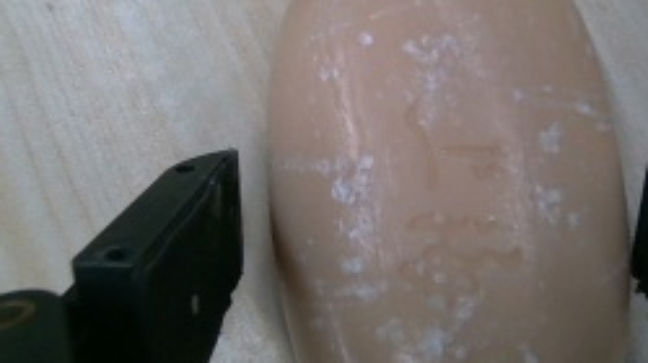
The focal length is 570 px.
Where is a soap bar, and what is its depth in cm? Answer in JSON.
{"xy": [449, 226], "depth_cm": 7.2}
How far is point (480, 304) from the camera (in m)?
0.071
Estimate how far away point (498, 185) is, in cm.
7.3
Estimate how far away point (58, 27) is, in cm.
11.4
